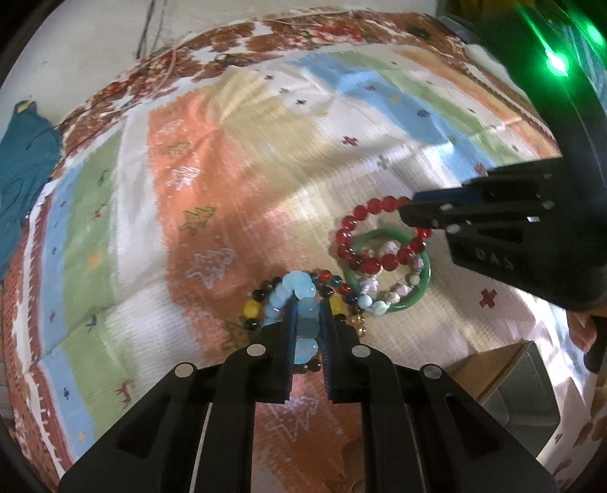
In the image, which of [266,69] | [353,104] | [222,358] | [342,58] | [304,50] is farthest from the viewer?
[304,50]

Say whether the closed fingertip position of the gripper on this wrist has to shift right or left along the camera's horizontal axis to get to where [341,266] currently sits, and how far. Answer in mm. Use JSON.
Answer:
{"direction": "right", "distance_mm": 28}

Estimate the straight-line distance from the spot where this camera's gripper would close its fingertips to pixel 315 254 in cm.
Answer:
7.1

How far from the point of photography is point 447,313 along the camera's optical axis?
167 millimetres

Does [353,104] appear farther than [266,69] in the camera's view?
No

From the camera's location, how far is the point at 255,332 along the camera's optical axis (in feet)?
0.54

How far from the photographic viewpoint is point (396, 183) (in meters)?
0.22

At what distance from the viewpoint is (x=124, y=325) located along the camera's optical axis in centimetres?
15.2

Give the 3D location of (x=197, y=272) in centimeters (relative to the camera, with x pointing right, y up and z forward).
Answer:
(-8.8, -1.8, 17.1)

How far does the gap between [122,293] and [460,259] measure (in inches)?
10.40

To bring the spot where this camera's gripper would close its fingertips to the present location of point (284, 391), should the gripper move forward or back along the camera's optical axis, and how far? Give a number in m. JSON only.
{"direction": "back", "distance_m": 0.068}

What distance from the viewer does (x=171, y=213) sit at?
0.22 meters

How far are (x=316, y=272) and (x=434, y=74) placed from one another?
1.926 ft

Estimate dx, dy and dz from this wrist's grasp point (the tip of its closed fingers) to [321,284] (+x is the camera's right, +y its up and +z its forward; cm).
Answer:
(1.2, 0.7, 5.1)

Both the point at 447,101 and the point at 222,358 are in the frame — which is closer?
the point at 222,358

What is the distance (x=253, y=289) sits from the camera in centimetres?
18.1

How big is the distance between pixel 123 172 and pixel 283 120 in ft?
0.81

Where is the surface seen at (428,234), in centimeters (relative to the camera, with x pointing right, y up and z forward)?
(8.8, 1.1, 15.3)

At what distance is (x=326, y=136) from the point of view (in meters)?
0.25

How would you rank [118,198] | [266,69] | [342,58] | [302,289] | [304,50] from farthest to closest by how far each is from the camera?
[304,50] > [342,58] > [266,69] > [118,198] > [302,289]

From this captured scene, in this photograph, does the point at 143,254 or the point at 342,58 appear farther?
the point at 342,58

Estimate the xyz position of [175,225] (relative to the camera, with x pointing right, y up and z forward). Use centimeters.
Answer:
(-13.5, 2.5, 21.0)

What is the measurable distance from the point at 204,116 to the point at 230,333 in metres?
0.32

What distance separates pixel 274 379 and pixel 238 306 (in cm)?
11.8

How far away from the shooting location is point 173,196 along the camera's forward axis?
22.5 cm

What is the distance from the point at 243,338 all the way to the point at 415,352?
0.438 feet

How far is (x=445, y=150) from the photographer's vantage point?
0.783ft
